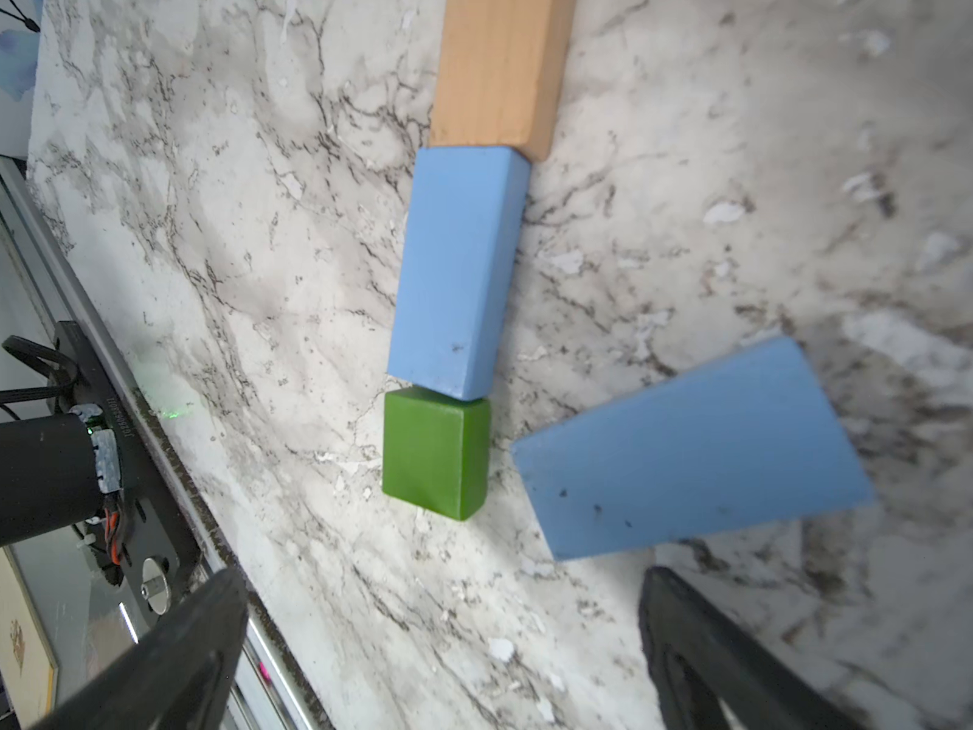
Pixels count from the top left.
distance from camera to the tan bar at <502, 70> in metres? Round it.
0.10 meters
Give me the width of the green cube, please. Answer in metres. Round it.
0.03 meters
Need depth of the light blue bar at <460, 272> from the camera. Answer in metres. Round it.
0.11 meters
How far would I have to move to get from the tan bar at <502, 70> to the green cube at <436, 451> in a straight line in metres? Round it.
0.09 meters
